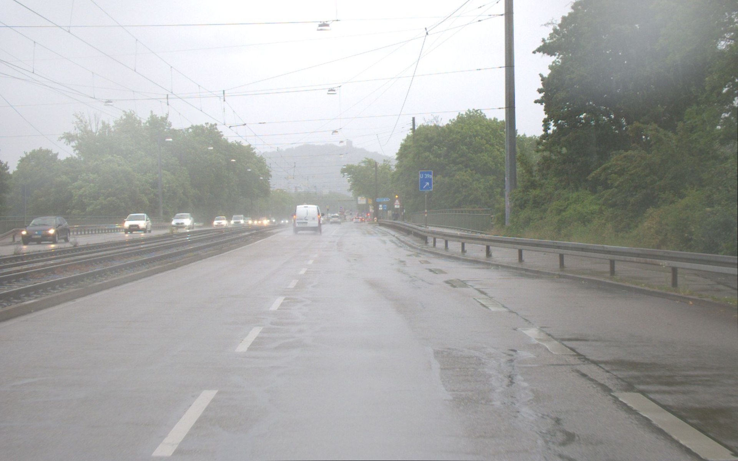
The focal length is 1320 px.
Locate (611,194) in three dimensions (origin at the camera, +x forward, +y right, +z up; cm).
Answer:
(4512, 839, 105)

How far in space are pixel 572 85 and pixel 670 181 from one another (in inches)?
356

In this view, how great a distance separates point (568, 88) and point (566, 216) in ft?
15.7

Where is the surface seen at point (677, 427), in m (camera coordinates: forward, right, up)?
(9.58, 2.26, -1.46)

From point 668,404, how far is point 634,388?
1.05 m

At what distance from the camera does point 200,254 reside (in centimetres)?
3958

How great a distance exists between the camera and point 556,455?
857 centimetres

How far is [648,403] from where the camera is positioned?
10736mm

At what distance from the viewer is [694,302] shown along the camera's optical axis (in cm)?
2207

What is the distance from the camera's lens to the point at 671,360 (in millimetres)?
14041

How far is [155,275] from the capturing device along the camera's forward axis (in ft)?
96.8

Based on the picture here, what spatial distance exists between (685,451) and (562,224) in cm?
3999

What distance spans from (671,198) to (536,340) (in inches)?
942

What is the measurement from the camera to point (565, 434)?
9.47 meters

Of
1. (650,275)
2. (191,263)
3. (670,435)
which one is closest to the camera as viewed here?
(670,435)

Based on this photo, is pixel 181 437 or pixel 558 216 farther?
pixel 558 216

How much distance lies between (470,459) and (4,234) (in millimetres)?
64935

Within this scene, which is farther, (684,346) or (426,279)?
(426,279)

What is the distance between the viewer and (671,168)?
39.5 metres

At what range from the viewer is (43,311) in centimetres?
1904

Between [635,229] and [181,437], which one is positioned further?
[635,229]

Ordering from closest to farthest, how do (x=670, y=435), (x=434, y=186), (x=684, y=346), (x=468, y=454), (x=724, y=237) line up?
(x=468, y=454) → (x=670, y=435) → (x=684, y=346) → (x=724, y=237) → (x=434, y=186)

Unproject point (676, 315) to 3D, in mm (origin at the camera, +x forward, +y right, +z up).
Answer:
(19882, 4685, -1343)
